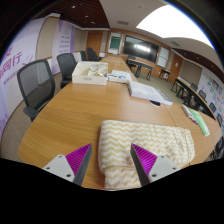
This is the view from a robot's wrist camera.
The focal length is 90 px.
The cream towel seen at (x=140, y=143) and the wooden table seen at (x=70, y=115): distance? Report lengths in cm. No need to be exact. 24
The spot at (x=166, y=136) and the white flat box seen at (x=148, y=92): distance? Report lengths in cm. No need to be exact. 31
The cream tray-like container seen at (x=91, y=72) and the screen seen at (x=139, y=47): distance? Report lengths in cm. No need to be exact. 552
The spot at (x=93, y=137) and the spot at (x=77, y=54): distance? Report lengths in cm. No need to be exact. 560
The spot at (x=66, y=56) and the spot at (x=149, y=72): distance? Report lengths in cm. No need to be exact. 376
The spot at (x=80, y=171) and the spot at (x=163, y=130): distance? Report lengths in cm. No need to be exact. 28
